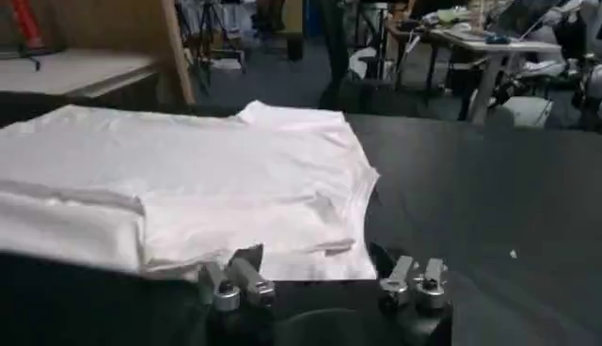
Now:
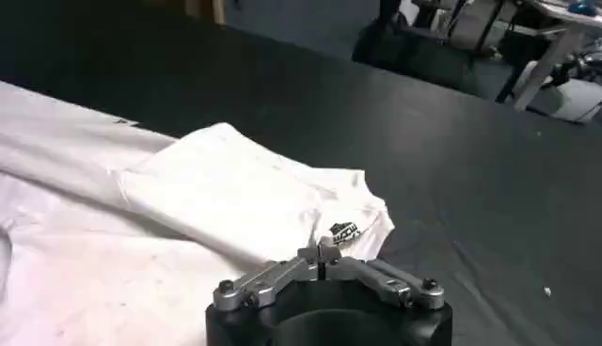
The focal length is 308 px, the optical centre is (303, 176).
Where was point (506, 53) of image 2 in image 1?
[452, 87]
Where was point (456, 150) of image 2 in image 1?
[416, 164]
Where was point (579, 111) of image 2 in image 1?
[531, 121]
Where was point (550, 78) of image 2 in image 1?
[494, 99]
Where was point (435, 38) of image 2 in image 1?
[386, 84]
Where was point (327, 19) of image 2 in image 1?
[289, 89]
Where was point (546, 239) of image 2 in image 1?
[508, 218]
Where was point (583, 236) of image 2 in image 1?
[538, 209]
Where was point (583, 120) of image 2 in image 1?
[537, 130]
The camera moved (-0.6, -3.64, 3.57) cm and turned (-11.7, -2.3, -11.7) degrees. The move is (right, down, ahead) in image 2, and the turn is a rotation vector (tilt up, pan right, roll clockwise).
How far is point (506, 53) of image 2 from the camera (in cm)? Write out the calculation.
Match in image 1: (452, 87)
Lens distortion: small
With the camera's turn undone = (452, 87) rotated by (11.7, 2.3, 11.7) degrees = (503, 49)
Disparity in y = 49 − 53 = -4 px, too small to triangulate
Depth ≈ 324.1 cm
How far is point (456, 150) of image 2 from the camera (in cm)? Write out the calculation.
Match in image 1: (416, 164)
Lens distortion: small
With the camera's turn undone = (416, 164) rotated by (11.7, 2.3, 11.7) degrees = (439, 125)
Disparity in y = 125 − 150 = -25 px
Pixels from centre = 125 − 176 = -51 px
Depth = (focal length × move down − pixels from centre × move ahead) / disparity = (308 × (-3.64) − (-51) × 3.57) / (-25) = (-1121.12 − (-182.07)) / (-25) = -939.05 / (-25) = 37.6 cm
